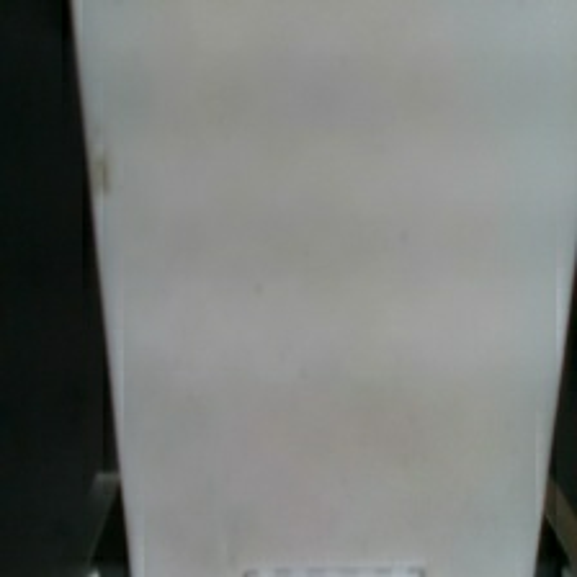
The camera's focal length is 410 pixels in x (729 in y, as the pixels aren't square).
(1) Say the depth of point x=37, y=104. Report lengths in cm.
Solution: The camera is 19.9 centimeters from point x=37, y=104.
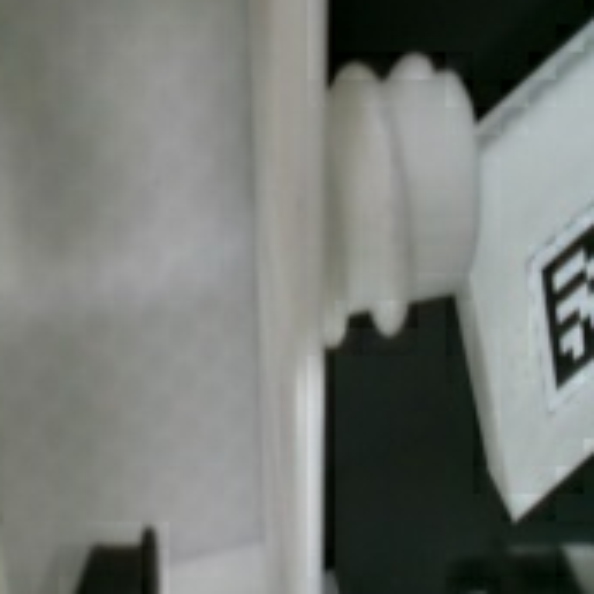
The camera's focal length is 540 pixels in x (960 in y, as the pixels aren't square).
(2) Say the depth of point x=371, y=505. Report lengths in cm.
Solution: The camera is 14.0 centimeters from point x=371, y=505.
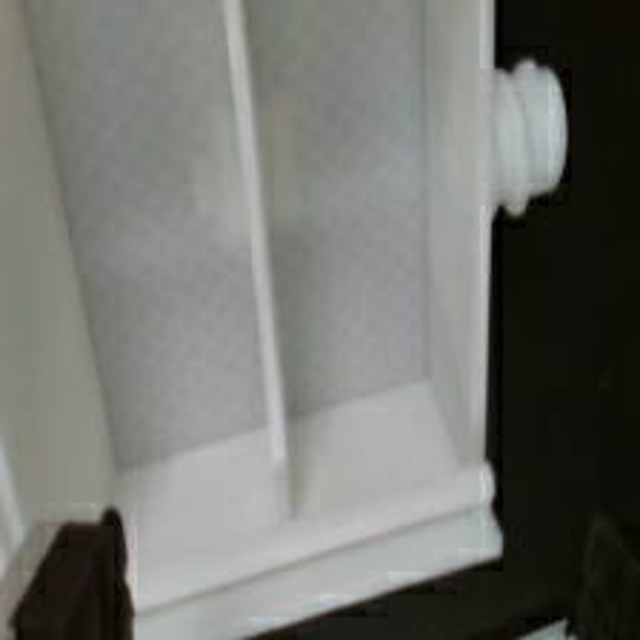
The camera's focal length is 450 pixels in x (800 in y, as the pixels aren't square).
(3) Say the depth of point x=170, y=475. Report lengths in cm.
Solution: The camera is 16.8 centimeters from point x=170, y=475.
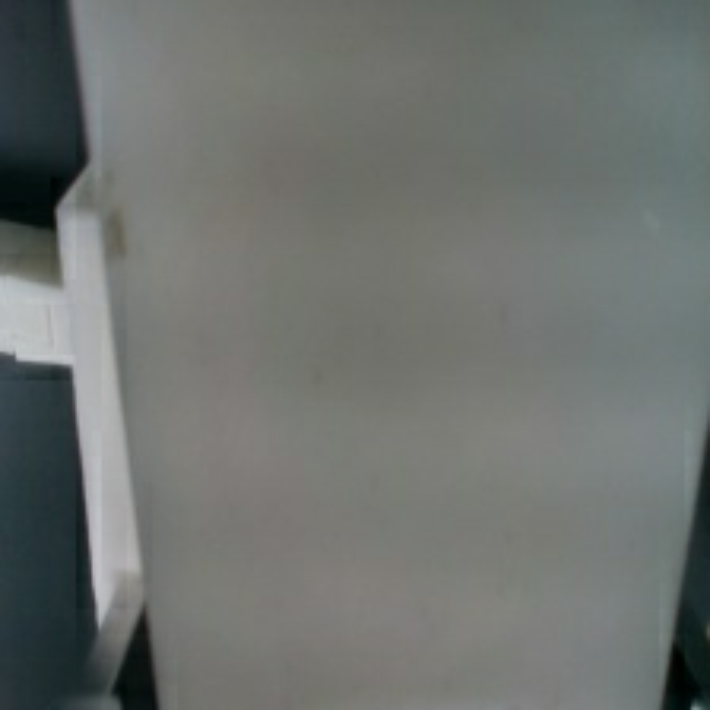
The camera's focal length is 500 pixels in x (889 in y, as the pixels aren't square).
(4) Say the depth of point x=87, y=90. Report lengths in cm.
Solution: The camera is 20.9 centimeters from point x=87, y=90.
